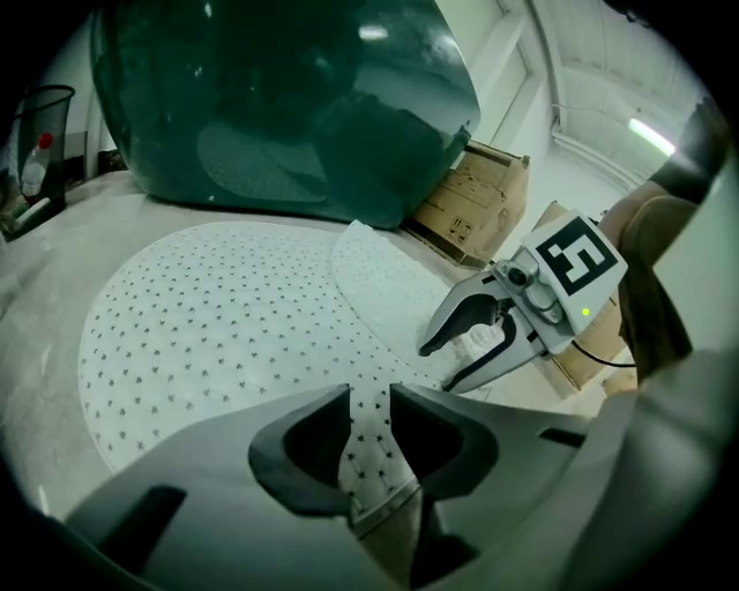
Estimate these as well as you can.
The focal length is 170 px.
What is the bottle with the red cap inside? The red-capped bottle is in a dark mesh bin at the left.
Quick one: the surface at (514, 386) nearer the lens than the point located at (232, 324)? no
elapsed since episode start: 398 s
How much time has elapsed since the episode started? 398 s have elapsed since the episode started.
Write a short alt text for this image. Fisheye view from a gripper over white patterned fabric on a table, with a second marker-tagged gripper to the right.
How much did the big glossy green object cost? Can't tell from the photo.
